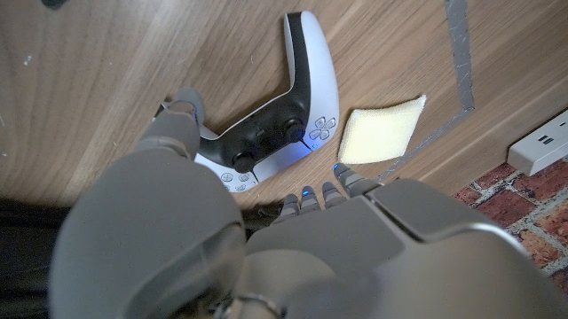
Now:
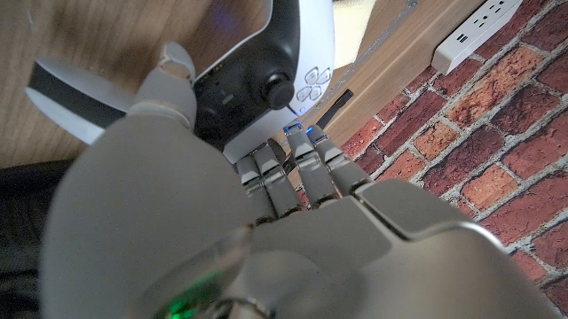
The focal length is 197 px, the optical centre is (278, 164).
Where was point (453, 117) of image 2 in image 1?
[550, 228]
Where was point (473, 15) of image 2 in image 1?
[557, 118]
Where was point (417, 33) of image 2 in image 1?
[481, 132]
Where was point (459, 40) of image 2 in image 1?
[541, 141]
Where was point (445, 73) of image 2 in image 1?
[527, 173]
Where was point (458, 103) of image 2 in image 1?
[554, 211]
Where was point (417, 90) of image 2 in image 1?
[491, 187]
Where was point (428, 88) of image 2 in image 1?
[505, 186]
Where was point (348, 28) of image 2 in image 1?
[394, 129]
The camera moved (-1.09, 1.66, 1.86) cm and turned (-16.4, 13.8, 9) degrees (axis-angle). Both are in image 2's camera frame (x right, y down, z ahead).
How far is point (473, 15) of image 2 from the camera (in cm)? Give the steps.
Same point in image 1: (557, 118)
Lens distortion: small, but non-square pixels can throw off triangulation
Depth by eye ≈ 41.4 cm
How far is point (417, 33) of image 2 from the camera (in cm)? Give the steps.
Same point in image 1: (481, 132)
Lens distortion: small, but non-square pixels can throw off triangulation
Depth by eye ≈ 36.6 cm
